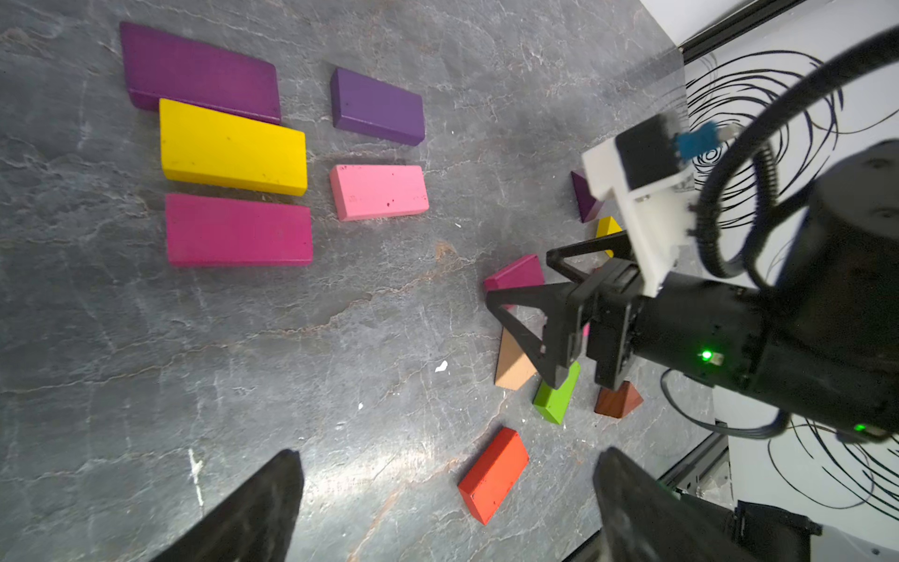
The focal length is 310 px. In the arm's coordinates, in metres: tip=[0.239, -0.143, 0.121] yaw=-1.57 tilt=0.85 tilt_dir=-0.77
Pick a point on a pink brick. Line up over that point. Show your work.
Pink brick: at (380, 192)
Spot straight below the gripper: (326, 393)
Gap right in the image ≈ 0.024 m
Gap up in the image ≈ 0.115 m
Image right, in the arm's axes = (cos(yaw), sin(yaw)) = (cos(-1.57), sin(-1.57)) = (0.001, -1.000)
Image up, in the arm's axes = (-sin(yaw), cos(yaw)) = (1.000, 0.001)
Move = gap right × image right + gap up × image up = 0.024 × (0.001, -1.000) + 0.115 × (1.000, 0.001) = (0.115, -0.024) m
New position = tip + move = (0.239, -0.143) + (0.115, -0.024) = (0.354, -0.167) m
Length of the move = √(0.115² + (-0.024)²) = 0.117 m
Already lined up (within 0.02 m)? 0.117 ≥ 0.02, so no
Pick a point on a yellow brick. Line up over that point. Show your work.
Yellow brick: at (232, 145)
Spot straight below the gripper: (326, 393)
Gap right in the image ≈ -0.053 m
Gap up in the image ≈ 0.120 m
Image right, in the arm's axes = (cos(yaw), sin(yaw)) = (cos(-1.57), sin(-1.57)) = (0.001, -1.000)
Image up, in the arm's axes = (-sin(yaw), cos(yaw)) = (1.000, 0.001)
Move = gap right × image right + gap up × image up = -0.053 × (0.001, -1.000) + 0.120 × (1.000, 0.001) = (0.120, 0.053) m
New position = tip + move = (0.239, -0.143) + (0.120, 0.053) = (0.359, -0.090) m
Length of the move = √(0.120² + 0.053²) = 0.131 m
Already lined up (within 0.02 m)? 0.131 ≥ 0.02, so no
